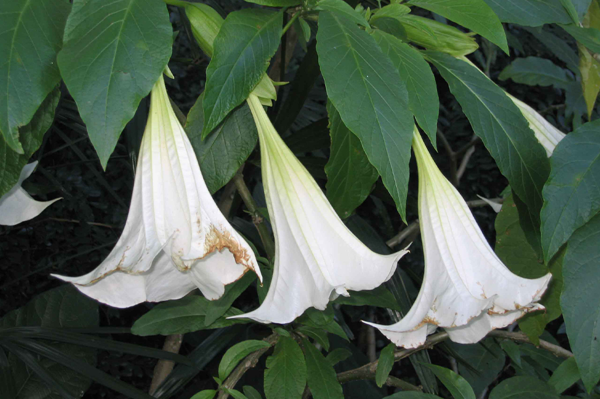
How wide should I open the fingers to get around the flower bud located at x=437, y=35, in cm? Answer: 2.9
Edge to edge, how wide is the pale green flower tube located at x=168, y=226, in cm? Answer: 20.3
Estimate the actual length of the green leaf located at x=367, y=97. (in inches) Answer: 7.3
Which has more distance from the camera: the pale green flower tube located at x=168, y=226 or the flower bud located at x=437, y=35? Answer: flower bud
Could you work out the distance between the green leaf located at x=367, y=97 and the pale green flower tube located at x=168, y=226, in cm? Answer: 20.6
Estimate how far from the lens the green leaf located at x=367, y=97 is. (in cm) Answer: 69.1
